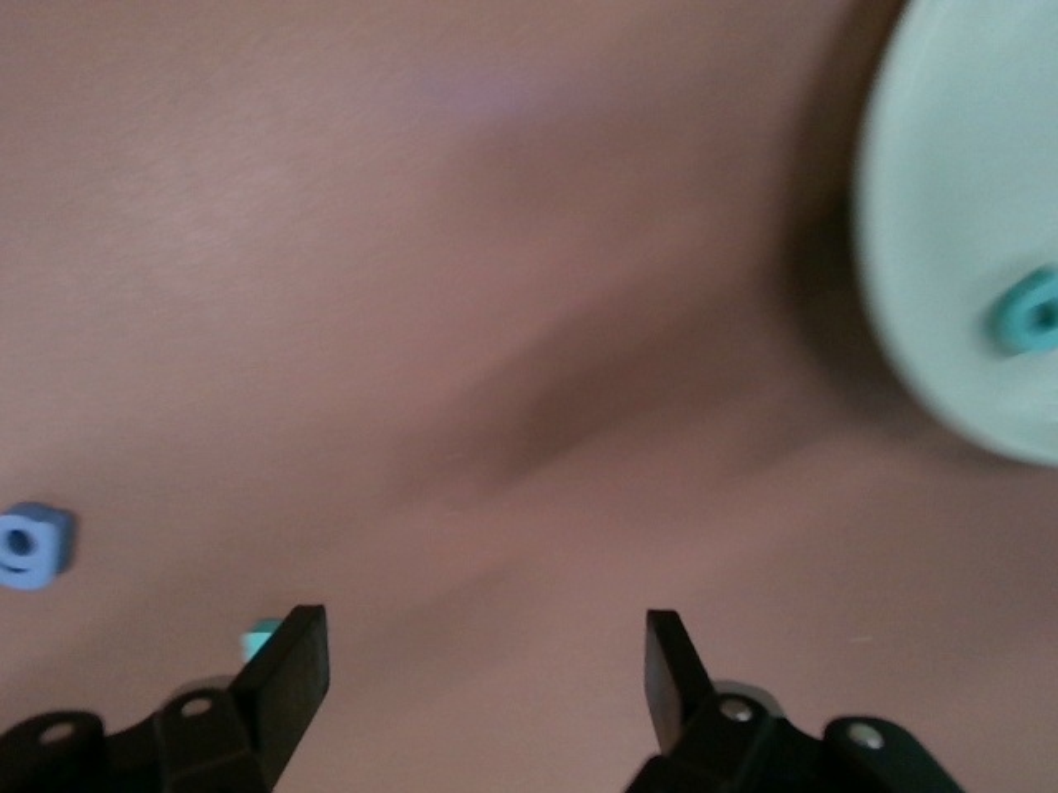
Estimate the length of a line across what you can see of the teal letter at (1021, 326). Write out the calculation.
Actual size ≈ 2.4 cm
Endpoints: (1021, 280), (1021, 354)
Size in the image = 354 − 280 = 74 px
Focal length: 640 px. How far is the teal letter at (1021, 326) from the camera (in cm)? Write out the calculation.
Depth = focal length × actual size / size in the image = 640 × 2.4 / 74 = 20.8 cm
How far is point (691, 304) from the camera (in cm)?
21.1
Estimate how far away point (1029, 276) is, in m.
0.205
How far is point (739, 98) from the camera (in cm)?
18.8
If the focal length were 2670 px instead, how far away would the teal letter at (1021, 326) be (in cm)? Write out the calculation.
Depth = focal length × actual size / size in the image = 2670 × 2.4 / 74 = 86.6 cm
